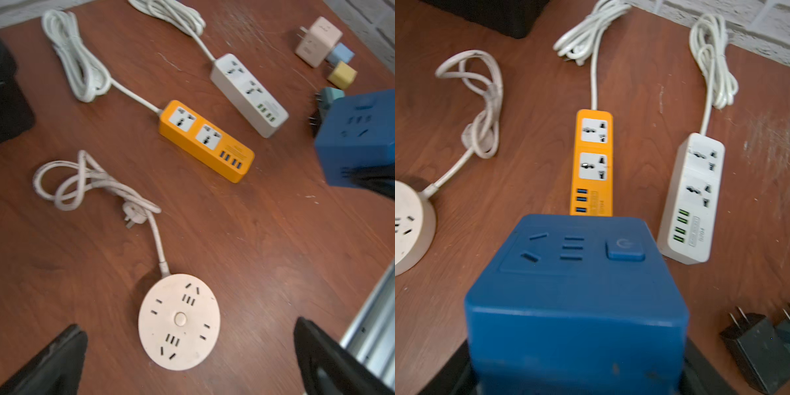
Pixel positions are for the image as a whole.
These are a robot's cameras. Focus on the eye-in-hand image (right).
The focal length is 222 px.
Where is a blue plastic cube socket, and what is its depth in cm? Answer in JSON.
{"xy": [577, 308], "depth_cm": 5.7}
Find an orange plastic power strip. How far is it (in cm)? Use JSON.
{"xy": [593, 160], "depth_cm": 28.0}
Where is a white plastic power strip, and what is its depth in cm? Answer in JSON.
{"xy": [690, 198], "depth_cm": 27.3}
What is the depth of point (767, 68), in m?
0.409
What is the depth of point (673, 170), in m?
0.315
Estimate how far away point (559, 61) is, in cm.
36.8
